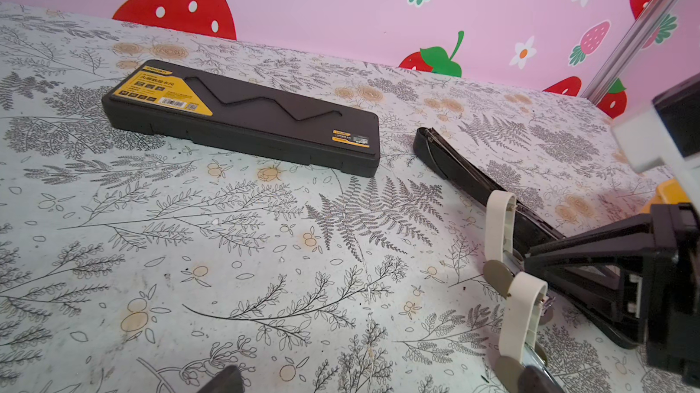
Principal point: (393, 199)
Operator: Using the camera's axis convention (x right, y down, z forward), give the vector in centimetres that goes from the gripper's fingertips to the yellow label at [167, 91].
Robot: (-20.3, -16.1, 18.1)
